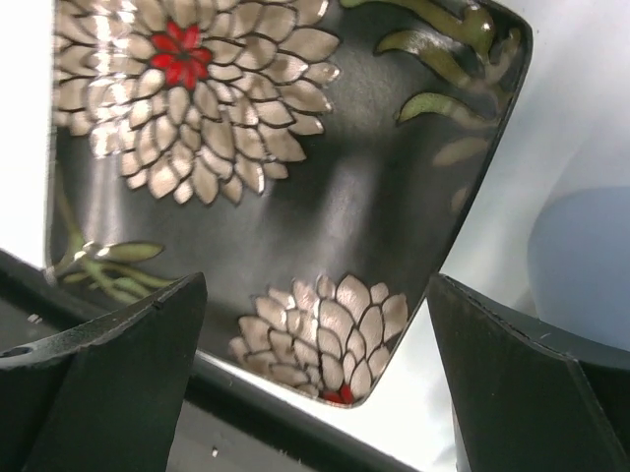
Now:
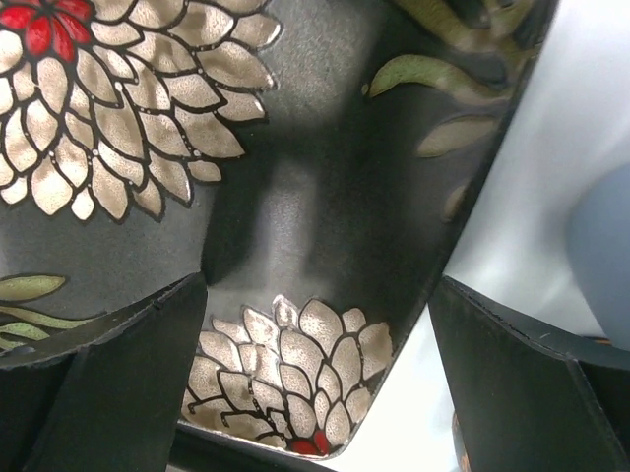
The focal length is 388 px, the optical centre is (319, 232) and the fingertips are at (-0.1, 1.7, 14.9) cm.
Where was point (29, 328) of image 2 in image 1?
[132, 283]
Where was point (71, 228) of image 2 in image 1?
[173, 209]
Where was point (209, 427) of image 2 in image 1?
[258, 372]
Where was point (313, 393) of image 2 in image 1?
[343, 354]
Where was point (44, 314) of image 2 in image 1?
[144, 273]
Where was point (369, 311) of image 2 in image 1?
[392, 284]
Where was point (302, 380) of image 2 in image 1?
[335, 342]
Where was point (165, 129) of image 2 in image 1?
[250, 138]
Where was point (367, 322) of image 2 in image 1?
[389, 293]
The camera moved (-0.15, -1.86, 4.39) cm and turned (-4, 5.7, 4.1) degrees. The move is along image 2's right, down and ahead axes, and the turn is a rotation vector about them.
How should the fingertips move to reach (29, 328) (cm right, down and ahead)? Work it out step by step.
Match in image 1: (132, 283)
Lens distortion: small
Corrected for the turn = (132, 283) rotated by (4, -5.7, -4.1) degrees = (87, 273)
Shift in x = 87 − 29 = 58 px
Pixels from centre = 87 − 319 = -232 px
Depth = (focal length × move right − pixels from centre × move ahead) / shift = (388 × (-0.15) − (-232) × 4.39) / 58 = (-58.2 − (-1018.48)) / 58 = 960.28 / 58 = 16.6 cm
Right of the camera ≈ -12.6 cm
Down from the camera ≈ 4.2 cm
From the fingertips = (right, down, depth) − fingertips = (-12.6, 4.2, 16.6) − (-0.1, 1.7, 14.9) = (-12.5, 2.5, 1.7) cm
Would the fingertips close on that exact spot? no
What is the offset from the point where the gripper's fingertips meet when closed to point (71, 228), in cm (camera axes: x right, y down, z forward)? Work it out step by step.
Match in image 1: (173, 209)
Lens distortion: small
Corrected for the turn = (173, 209) rotated by (4, -5.7, -4.1) degrees = (124, 193)
Shift in x = 124 − 71 = 53 px
Pixels from centre = 124 − 319 = -195 px
Depth = (focal length × move right − pixels from centre × move ahead) / shift = (388 × (-0.15) − (-195) × 4.39) / 53 = (-58.2 − (-856.05)) / 53 = 797.85 / 53 = 15.1 cm
Right of the camera = (x − centre x) × depth / focal length = (71 − 319) × 15.1 / 388 = -9.7 cm
Down from the camera = (y − centre y) × depth / focal length = (228 − 232) × 15.1 / 388 = -0.2 cm
From the fingertips = (right, down, depth) − fingertips = (-9.7, -0.2, 15.1) − (-0.1, 1.7, 14.9) = (-9.6, -1.9, 0.2) cm
Would the fingertips close on that exact spot? no
